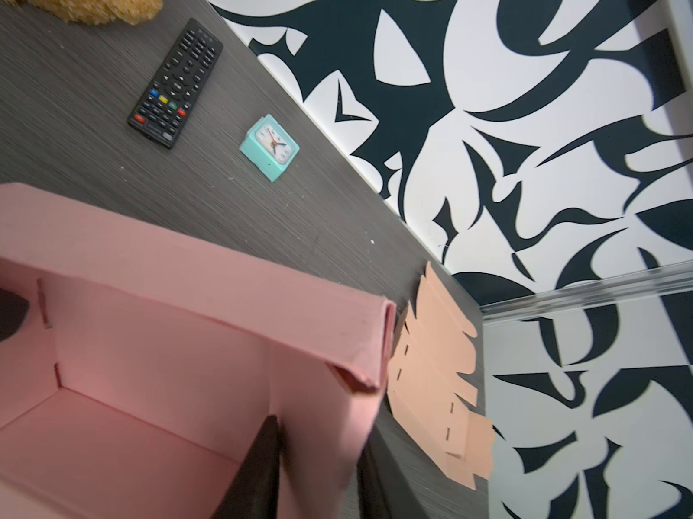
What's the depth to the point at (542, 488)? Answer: Roughly 0.547 m from the viewpoint.
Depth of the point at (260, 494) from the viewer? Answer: 0.062 m, roughly.
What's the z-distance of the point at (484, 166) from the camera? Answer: Close to 0.547 m.
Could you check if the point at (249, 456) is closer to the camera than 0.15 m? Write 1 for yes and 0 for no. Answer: 1
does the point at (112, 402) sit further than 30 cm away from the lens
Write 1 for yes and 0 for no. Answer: 0
